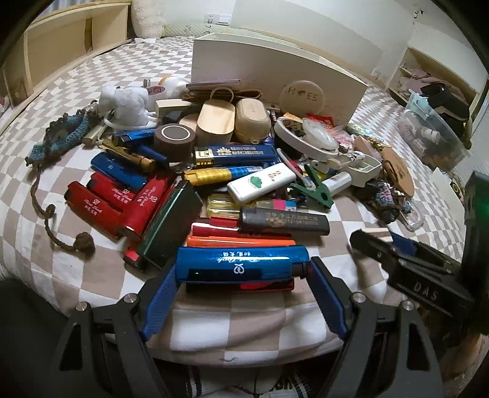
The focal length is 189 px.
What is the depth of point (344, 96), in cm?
25.4
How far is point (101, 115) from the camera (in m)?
0.18
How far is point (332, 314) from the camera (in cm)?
7.1
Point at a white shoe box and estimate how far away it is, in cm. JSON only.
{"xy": [275, 65], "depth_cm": 22.1}
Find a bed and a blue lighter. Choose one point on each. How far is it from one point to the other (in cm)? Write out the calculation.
Bed: pixel (213, 324), depth ~ 10.9 cm
Blue lighter: pixel (241, 264), depth ~ 10.4 cm
Gap across the image ~ 4.9 cm
Depth gap = 10.9 - 10.4 = 0.5 cm
Straight-line distance = sqrt(gap across the image**2 + depth gap**2) = sqrt(4.9**2 + 0.5**2) = 4.9 cm
